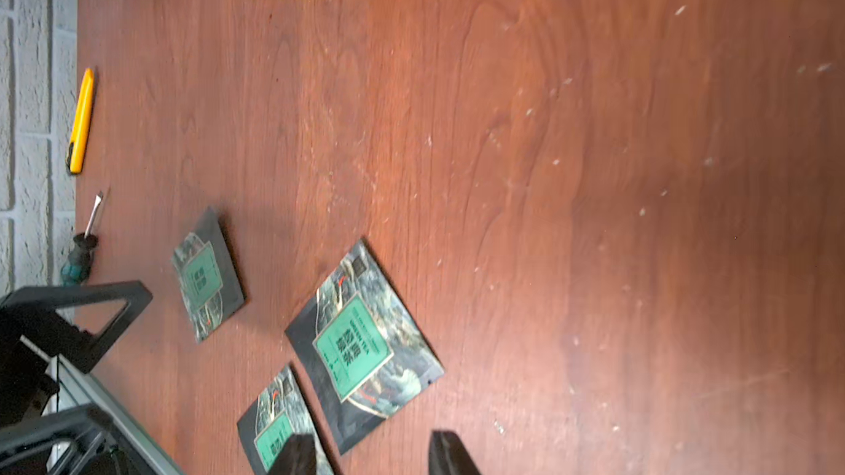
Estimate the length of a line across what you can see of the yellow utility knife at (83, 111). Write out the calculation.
Real size ≈ 14.1 cm
Opposite edges: (71, 173), (92, 70)
Apparent size = √((92 - 71)² + (173 - 70)²) = 105 px
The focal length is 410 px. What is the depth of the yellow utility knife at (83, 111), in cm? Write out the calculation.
Distance = focal length · real size / apparent size = 410 · 14.1 / 105 = 55.1 cm
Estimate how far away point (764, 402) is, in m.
0.126
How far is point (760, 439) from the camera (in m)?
0.127
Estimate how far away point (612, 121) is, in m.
0.150
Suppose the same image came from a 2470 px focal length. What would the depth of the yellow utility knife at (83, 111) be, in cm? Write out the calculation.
Distance = focal length · real size / apparent size = 2470 · 14.1 / 105 = 331.7 cm
